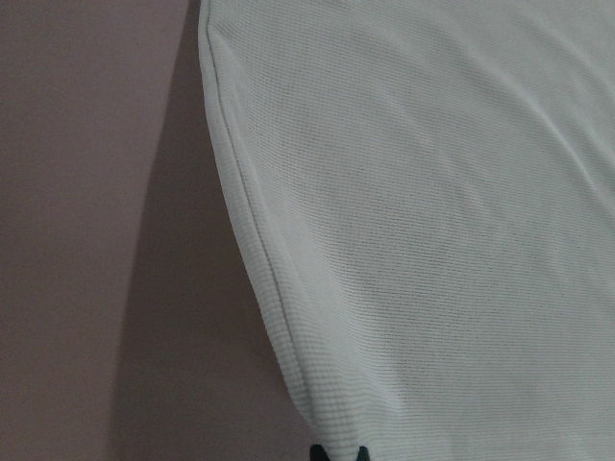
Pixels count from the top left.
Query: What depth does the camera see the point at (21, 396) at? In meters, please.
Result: 0.192
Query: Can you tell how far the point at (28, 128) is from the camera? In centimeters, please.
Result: 19.8
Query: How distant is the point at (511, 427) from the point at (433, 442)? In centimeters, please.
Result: 5.6
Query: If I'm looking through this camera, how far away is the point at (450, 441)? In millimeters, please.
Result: 259
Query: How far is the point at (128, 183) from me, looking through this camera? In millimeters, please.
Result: 211
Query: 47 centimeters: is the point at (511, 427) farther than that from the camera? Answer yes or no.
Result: no
